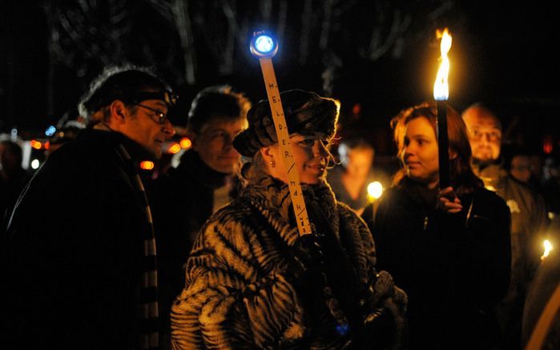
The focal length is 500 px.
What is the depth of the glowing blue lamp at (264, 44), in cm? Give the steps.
Endpoints: (249, 44), (278, 44)
Actual span ≈ 12.2 cm
Span in pixels = 278 − 249 = 29 px
Distance from the camera = focal length × actual span / span in pixels = 500 × 12.2 / 29 = 210.3 cm
